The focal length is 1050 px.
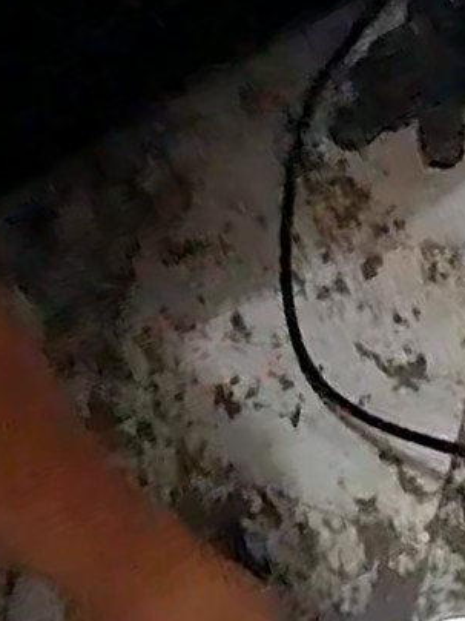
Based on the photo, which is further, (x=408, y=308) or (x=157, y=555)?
(x=408, y=308)

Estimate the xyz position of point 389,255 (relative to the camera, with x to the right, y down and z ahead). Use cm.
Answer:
(9.5, -3.3, 63.8)

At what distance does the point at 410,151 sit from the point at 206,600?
13.14 inches

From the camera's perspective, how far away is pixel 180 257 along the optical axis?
0.646 m

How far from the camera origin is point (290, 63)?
674mm

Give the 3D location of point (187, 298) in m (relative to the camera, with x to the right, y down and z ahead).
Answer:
(-0.026, -0.008, 0.639)

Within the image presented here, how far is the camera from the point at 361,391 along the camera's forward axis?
0.607 metres

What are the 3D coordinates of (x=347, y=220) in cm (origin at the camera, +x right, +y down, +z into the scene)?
(7.1, -5.5, 64.7)

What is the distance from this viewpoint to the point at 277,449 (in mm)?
606

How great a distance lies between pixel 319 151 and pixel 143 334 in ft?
0.517

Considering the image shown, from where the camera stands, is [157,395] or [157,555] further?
[157,395]

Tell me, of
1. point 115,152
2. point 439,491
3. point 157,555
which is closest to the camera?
point 157,555

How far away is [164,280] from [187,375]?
5.9 cm

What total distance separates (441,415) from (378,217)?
128 millimetres

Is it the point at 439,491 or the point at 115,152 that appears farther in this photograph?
the point at 115,152

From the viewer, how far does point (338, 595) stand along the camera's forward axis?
1.886 feet

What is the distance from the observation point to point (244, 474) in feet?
1.980

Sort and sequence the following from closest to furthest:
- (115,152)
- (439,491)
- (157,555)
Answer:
(157,555)
(439,491)
(115,152)

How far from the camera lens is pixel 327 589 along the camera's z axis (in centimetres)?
57.6

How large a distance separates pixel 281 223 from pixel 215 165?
56 mm

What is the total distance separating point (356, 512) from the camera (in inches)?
23.14

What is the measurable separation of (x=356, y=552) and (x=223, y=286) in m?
0.170

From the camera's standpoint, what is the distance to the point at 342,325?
0.624 m
